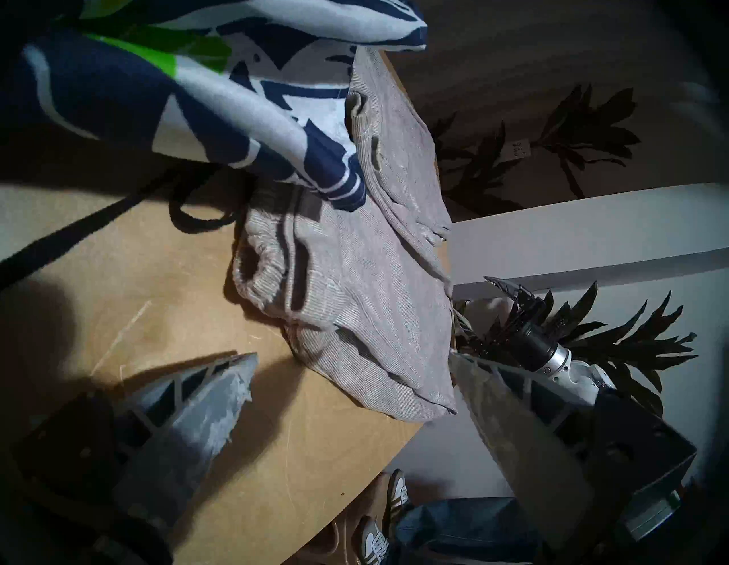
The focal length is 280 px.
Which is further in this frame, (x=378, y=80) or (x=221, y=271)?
(x=378, y=80)

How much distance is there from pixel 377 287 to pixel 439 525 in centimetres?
94.0

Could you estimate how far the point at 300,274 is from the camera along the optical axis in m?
0.125

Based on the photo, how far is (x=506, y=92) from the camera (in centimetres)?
106.0

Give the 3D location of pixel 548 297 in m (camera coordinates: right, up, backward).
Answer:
(0.782, -0.069, -1.076)

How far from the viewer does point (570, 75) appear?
916 millimetres

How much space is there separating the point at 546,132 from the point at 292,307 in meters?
1.365

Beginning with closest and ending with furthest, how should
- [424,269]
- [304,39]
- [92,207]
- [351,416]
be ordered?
[92,207]
[304,39]
[351,416]
[424,269]

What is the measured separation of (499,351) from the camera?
47.4 centimetres

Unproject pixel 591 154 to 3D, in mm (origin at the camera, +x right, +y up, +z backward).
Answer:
(968, 527, -981)

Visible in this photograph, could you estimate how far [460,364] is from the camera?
0.103m

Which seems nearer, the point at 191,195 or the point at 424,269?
the point at 191,195

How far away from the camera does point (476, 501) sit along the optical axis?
0.790 m

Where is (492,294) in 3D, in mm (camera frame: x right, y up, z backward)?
(553, -57, -1117)

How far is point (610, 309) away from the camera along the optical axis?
1.017 meters

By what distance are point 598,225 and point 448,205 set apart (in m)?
0.674

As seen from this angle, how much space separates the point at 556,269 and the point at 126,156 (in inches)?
36.12

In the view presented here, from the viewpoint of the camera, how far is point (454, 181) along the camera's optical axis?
124.3 centimetres

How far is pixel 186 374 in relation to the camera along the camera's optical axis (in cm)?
7.6

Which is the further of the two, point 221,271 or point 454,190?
point 454,190

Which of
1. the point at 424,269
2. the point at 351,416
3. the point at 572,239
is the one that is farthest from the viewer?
the point at 572,239

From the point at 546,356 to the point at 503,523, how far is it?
2.168 ft

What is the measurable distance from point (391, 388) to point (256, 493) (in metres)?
0.145
